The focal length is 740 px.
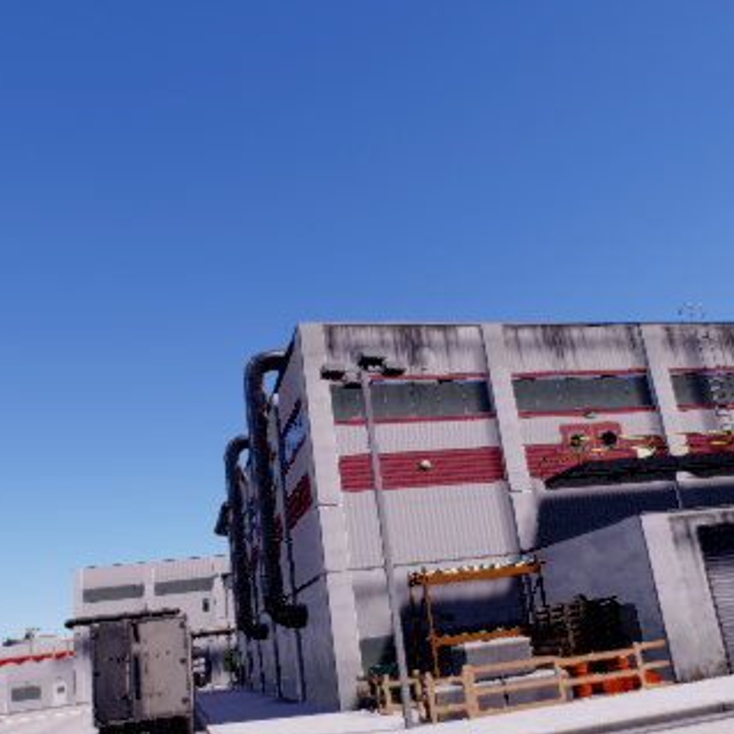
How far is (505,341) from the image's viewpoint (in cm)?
3258

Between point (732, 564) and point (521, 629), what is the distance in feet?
24.6

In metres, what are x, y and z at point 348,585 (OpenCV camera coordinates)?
(-0.66, 8.23, 26.57)

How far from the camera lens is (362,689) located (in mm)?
25254

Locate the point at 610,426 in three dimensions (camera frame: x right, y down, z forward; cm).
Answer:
(1076, 282, 3223)

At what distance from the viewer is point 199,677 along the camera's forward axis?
2992 inches

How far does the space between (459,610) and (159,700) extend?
1187cm

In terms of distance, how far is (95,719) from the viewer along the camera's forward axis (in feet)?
66.4

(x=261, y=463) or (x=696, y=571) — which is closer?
(x=696, y=571)

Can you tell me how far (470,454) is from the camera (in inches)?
1185

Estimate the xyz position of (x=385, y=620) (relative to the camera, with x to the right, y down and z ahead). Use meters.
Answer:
(0.71, 9.57, 26.61)

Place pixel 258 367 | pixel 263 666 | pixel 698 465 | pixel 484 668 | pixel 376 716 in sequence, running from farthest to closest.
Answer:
pixel 263 666, pixel 258 367, pixel 698 465, pixel 376 716, pixel 484 668

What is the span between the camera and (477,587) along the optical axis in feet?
91.7

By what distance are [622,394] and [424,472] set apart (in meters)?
10.5

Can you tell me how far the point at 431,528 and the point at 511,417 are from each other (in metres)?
6.06

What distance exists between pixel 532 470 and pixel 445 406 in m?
4.55

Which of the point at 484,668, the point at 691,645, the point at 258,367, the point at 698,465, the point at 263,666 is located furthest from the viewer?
the point at 263,666

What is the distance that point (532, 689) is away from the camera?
1904 cm

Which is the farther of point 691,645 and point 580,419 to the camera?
point 580,419

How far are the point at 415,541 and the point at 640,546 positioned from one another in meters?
9.22

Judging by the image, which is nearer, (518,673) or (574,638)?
(518,673)

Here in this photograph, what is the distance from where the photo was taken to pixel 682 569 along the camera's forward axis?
21.5 meters

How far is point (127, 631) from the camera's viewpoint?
2035 centimetres
